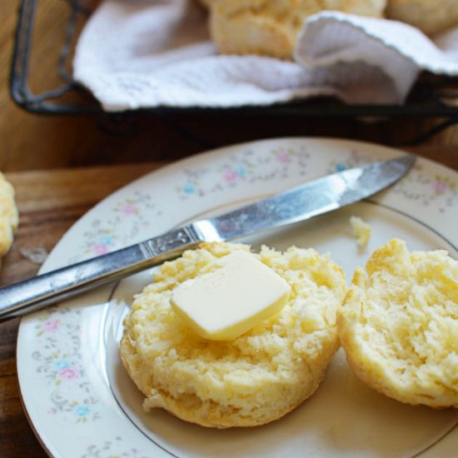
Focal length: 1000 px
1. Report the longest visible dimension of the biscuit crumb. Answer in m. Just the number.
0.011
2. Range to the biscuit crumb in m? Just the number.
0.354
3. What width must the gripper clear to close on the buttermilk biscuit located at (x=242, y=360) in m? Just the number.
0.063
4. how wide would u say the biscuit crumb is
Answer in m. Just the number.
0.007
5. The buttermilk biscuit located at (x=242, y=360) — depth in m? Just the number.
0.293
